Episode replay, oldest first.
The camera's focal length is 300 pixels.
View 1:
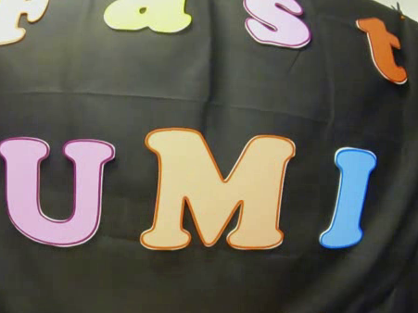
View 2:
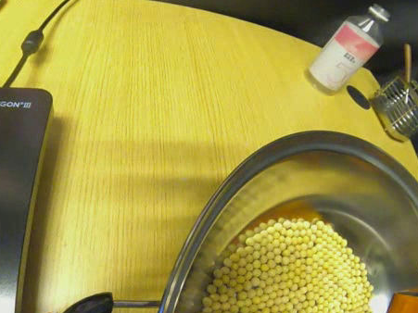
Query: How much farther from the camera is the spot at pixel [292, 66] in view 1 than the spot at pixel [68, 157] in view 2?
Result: 502 millimeters.
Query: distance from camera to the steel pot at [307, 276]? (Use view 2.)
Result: ~177 millimeters.
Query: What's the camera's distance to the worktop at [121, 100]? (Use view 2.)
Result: ~262 millimeters.
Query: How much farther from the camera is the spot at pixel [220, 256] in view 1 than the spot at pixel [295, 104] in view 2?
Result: 268 millimeters.
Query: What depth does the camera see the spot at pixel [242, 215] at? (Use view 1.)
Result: ~635 millimeters.
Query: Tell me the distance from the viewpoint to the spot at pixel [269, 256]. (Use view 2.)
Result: ~176 millimeters.
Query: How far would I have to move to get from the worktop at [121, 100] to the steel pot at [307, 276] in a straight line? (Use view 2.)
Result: ~224 millimeters.
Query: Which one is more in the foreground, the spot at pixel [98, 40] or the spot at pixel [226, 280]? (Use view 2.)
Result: The spot at pixel [226, 280].
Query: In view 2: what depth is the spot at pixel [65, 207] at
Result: ~185 millimeters.
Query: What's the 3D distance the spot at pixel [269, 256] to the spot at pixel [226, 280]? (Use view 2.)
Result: ~34 millimeters.
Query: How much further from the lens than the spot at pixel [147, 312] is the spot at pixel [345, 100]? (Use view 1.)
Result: ~137 millimeters.
